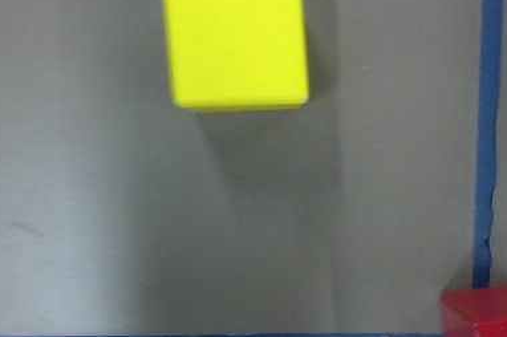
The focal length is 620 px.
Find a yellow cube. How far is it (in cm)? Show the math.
Pixel: (234, 20)
Endpoints: (167, 42), (303, 34)
Span in pixels = √((303 − 167)² + (42 − 34)²) = 136 px
True span ≈ 5.1 cm
Distance from the camera = focal length × true span ÷ span in pixels = 620 × 5.1 ÷ 136 = 23.2 cm
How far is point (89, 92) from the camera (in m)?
0.27
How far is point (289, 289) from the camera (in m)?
0.29
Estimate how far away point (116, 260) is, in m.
0.28
